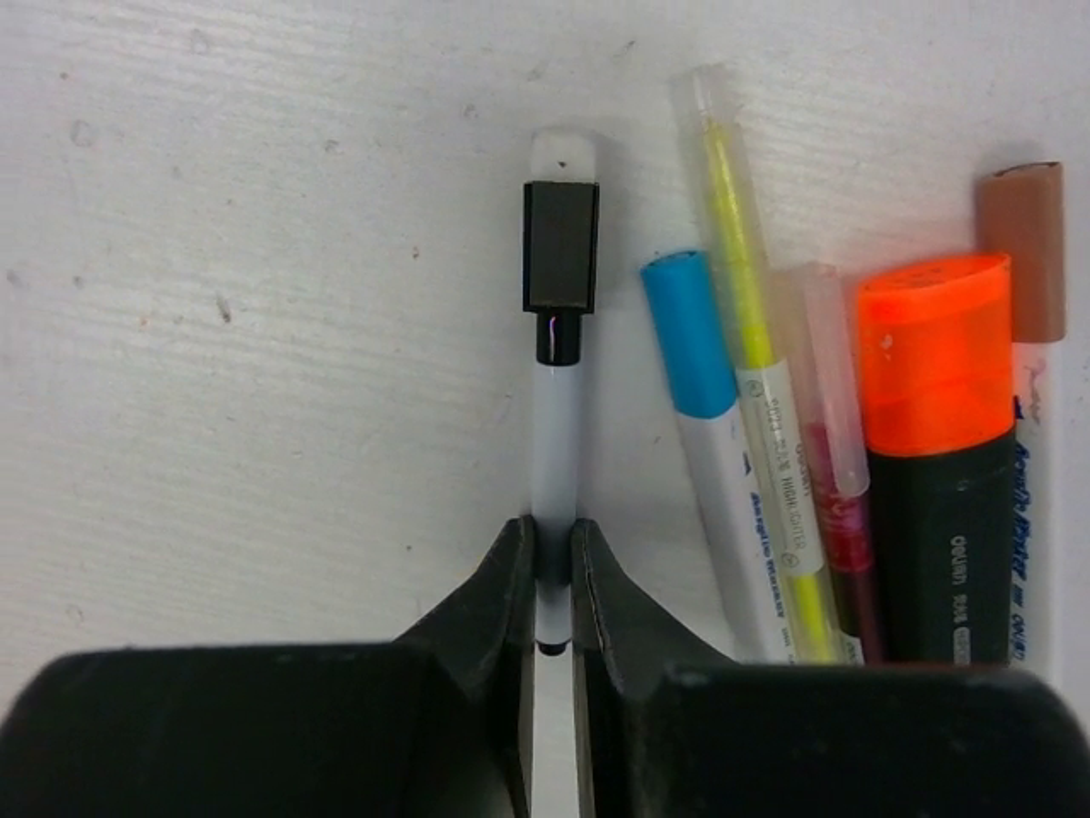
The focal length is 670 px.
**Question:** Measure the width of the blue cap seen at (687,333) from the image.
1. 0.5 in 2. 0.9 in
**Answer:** 1

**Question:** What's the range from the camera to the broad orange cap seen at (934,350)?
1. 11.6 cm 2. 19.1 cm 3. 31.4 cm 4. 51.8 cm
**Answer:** 1

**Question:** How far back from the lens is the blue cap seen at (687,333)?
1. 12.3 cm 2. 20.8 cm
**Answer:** 1

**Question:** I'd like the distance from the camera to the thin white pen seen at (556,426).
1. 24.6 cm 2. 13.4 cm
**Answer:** 2

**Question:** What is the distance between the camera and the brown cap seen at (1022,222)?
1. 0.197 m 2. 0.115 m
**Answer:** 2

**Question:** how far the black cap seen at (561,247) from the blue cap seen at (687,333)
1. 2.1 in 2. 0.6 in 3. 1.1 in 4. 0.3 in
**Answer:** 3

